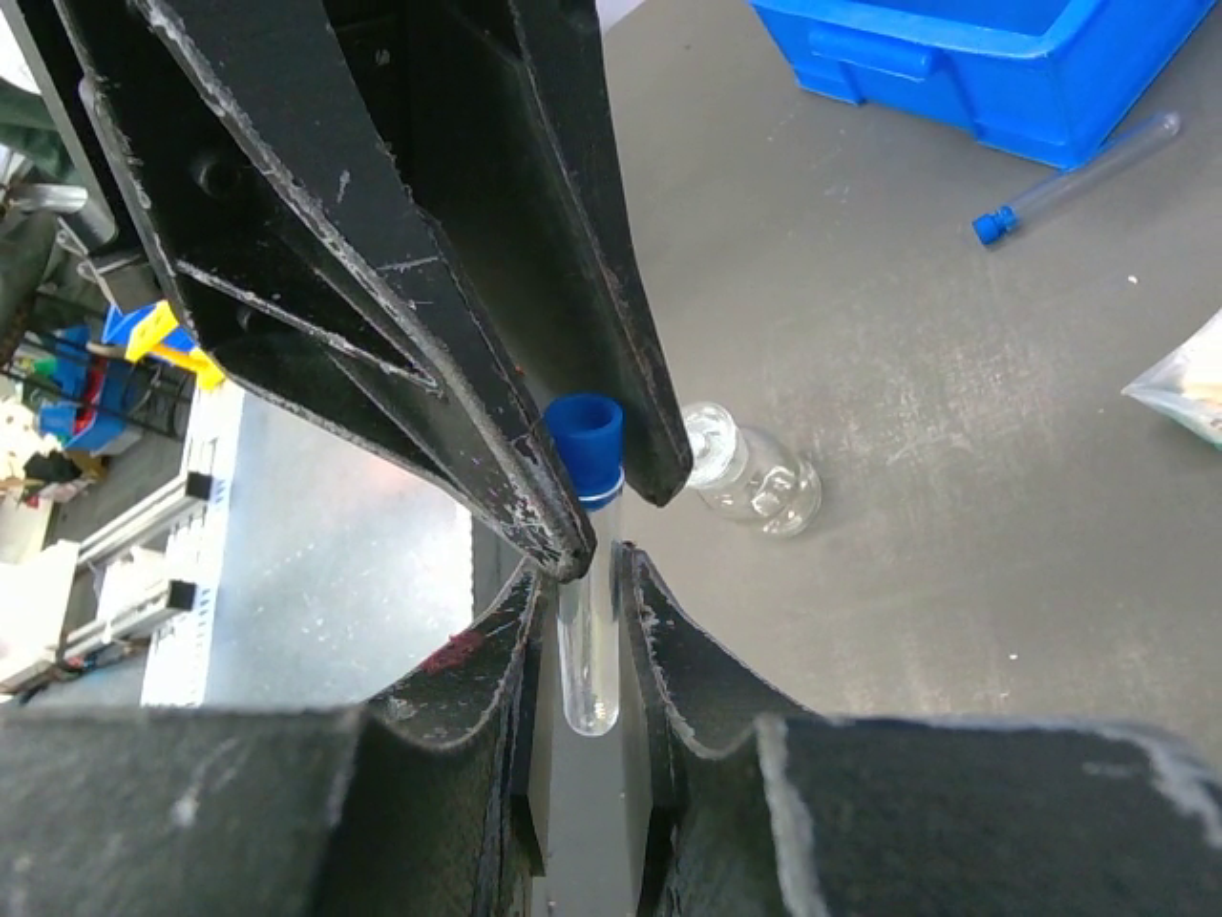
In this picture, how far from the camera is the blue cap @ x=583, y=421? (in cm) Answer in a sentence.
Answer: Measured from the camera, the blue cap @ x=583, y=421 is 12.1 centimetres away.
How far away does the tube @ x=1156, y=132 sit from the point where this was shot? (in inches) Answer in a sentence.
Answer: The camera is separated from the tube @ x=1156, y=132 by 13.0 inches.
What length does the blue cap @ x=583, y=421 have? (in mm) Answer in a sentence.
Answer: The longest measurement of the blue cap @ x=583, y=421 is around 17 millimetres.
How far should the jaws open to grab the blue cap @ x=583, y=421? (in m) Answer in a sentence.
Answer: The blue cap @ x=583, y=421 is roughly 0.010 metres across.
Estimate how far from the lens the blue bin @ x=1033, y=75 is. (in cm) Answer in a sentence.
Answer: Measured from the camera, the blue bin @ x=1033, y=75 is 30.4 centimetres away.
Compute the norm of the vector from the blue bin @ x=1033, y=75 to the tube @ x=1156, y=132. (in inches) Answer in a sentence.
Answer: The blue bin @ x=1033, y=75 and the tube @ x=1156, y=132 sit about 2.9 inches from each other.
